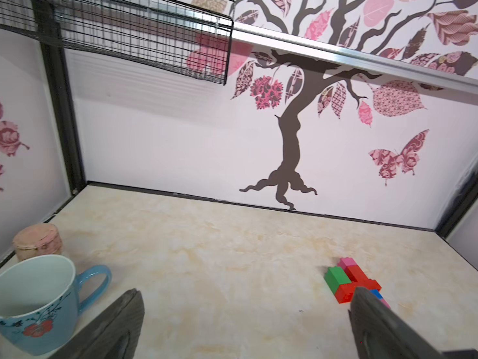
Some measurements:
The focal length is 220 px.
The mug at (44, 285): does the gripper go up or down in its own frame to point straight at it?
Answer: down
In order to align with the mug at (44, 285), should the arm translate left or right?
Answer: left
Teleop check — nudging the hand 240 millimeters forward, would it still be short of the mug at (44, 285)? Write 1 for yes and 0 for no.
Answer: 0
